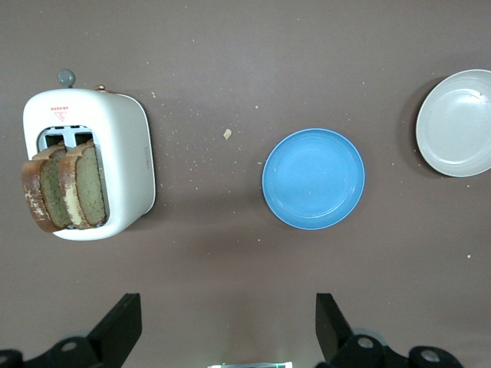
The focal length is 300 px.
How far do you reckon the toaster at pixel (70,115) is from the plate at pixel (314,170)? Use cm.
42.2 cm
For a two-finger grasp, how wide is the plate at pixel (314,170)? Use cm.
19.7 cm
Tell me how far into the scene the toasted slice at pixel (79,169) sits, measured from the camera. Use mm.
368 mm
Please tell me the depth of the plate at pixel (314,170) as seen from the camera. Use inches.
23.1 in
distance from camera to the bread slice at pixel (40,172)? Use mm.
358 mm
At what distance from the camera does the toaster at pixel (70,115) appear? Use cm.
40.5 cm
